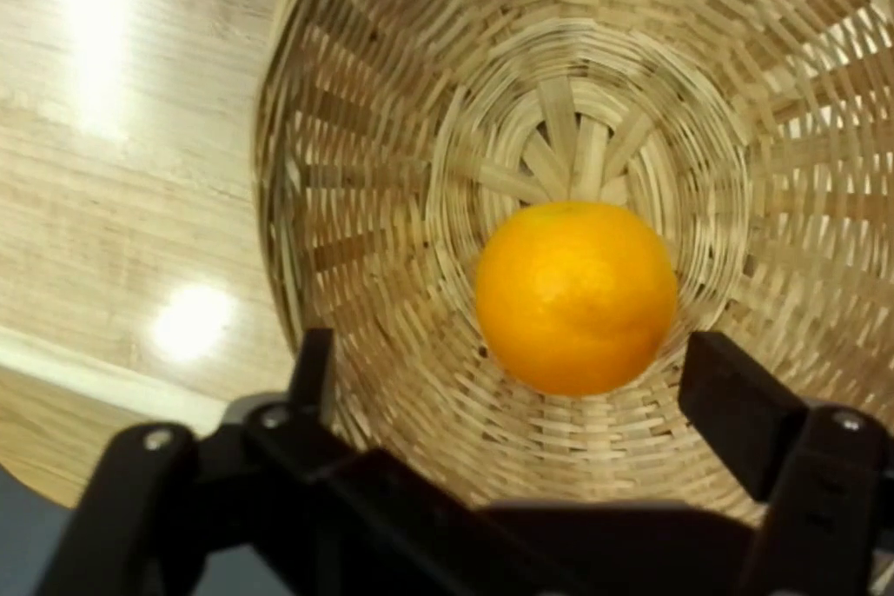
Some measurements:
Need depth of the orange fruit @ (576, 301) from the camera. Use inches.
6.3 in

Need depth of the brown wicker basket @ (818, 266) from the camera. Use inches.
7.1 in

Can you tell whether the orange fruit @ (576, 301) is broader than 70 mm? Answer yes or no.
no

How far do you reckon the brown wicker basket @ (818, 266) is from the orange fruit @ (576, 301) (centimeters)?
7.7 cm

